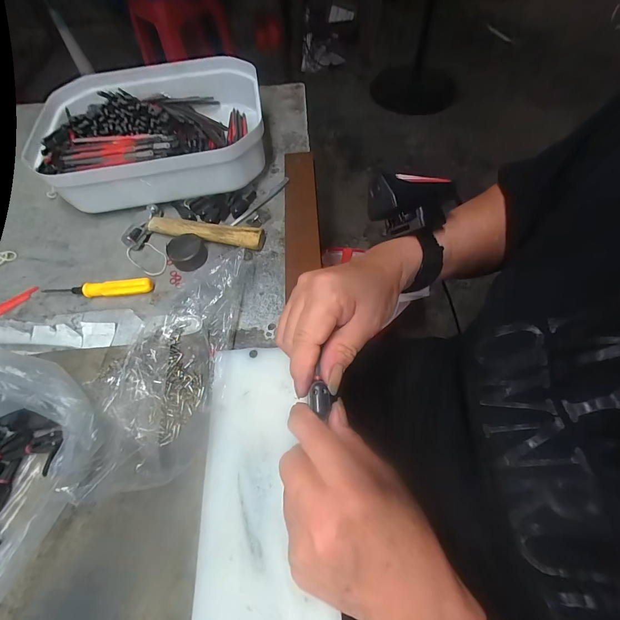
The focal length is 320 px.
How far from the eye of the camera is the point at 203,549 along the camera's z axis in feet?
0.725

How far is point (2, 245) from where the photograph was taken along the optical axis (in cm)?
39.3

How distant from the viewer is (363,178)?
1.502m

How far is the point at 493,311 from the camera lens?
0.219 metres

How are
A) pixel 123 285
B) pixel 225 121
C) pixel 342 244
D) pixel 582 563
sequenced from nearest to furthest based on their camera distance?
1. pixel 582 563
2. pixel 123 285
3. pixel 225 121
4. pixel 342 244

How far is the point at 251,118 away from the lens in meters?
0.495

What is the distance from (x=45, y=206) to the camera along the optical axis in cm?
42.7

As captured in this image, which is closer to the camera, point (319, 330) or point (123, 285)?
point (319, 330)

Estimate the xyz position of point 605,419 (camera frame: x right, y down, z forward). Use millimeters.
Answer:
(138, 51, 151)

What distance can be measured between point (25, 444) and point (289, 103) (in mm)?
548

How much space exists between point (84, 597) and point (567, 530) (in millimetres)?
298

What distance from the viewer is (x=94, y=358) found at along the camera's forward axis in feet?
1.004

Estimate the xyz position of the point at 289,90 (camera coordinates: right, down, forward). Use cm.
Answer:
(-3.5, -36.5, 53.7)

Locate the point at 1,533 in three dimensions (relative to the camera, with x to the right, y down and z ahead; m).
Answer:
(-0.231, 0.167, 0.242)

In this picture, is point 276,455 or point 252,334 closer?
point 276,455

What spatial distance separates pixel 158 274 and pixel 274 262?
130 mm

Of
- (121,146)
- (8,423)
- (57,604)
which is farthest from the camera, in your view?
(121,146)

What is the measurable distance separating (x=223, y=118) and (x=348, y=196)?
106.8 cm

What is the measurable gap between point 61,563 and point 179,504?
0.291 feet

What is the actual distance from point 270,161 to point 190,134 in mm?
112

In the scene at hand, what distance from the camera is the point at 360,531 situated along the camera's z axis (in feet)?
0.491

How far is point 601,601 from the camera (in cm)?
13.5

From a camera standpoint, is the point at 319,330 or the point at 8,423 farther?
the point at 8,423
